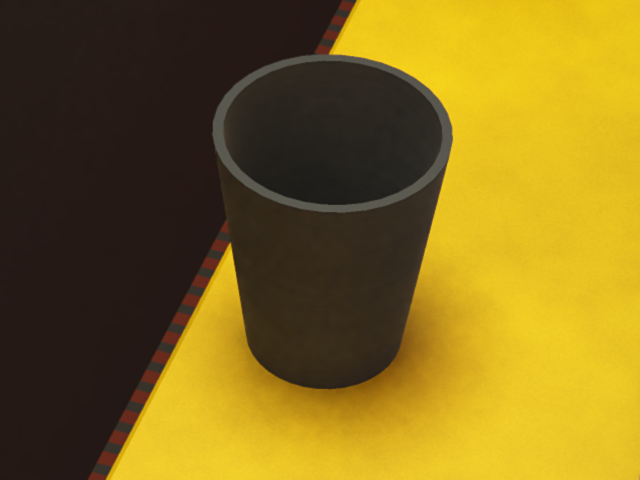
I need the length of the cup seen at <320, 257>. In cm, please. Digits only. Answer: 9.9
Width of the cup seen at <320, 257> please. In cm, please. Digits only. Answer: 6.1
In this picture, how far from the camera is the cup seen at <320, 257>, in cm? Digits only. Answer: 72.0
